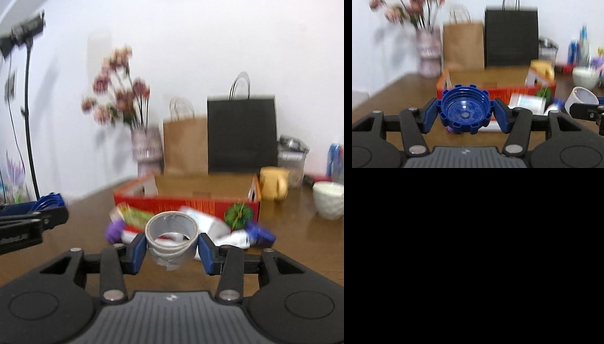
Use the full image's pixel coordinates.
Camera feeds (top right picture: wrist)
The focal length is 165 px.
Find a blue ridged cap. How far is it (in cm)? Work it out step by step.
Location: (466, 109)
Endpoints: (439, 109), (492, 109)
Size in pixels = 492 - 439 = 53 px
Actual size ≈ 4.4 cm
Depth = focal length · actual size / size in pixels = 165 · 4.4 / 53 = 13.7 cm
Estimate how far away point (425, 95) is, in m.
0.55
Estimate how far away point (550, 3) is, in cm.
79.2
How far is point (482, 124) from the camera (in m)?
0.13
